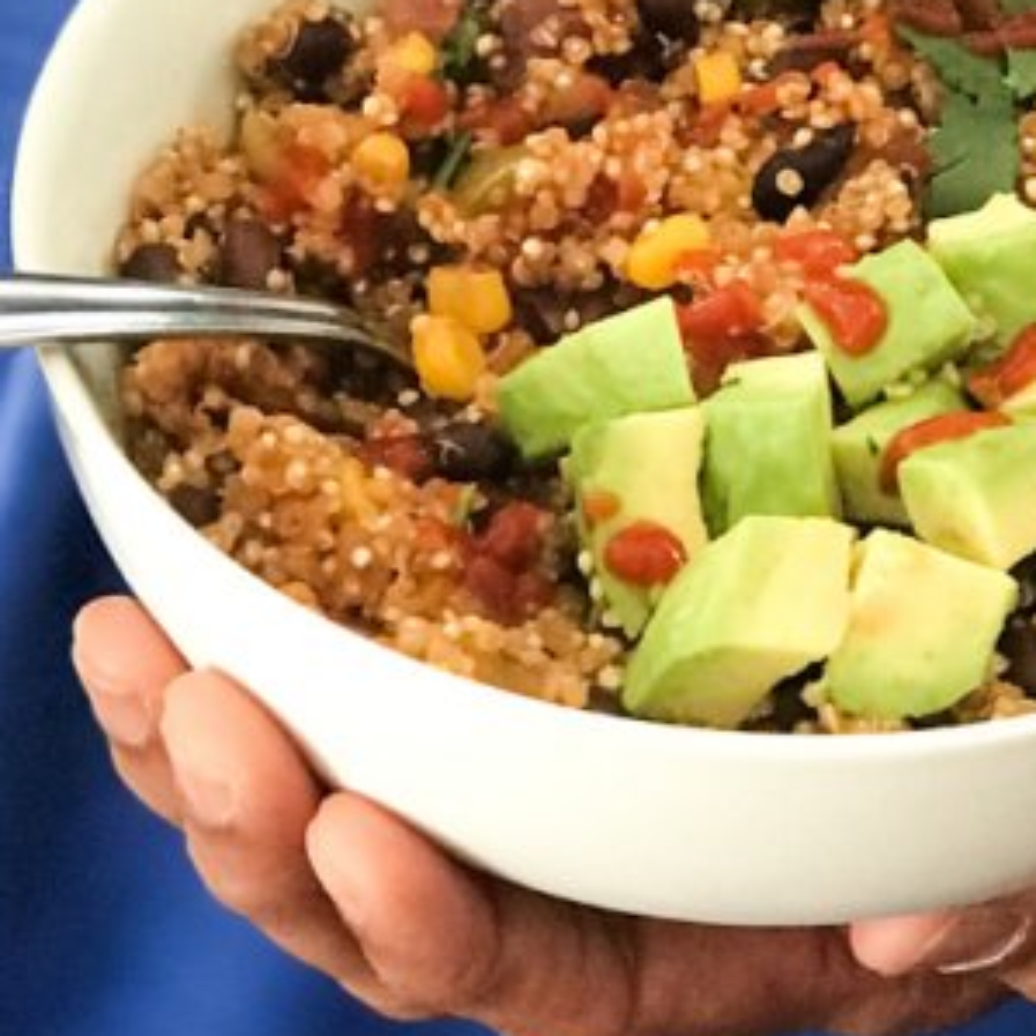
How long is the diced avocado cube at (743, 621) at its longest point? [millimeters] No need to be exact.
28 millimetres.
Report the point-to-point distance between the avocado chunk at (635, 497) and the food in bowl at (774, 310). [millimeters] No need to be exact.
30 millimetres.
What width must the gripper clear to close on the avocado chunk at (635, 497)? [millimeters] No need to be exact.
13 millimetres.
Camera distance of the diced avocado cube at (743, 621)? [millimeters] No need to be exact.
402 millimetres.
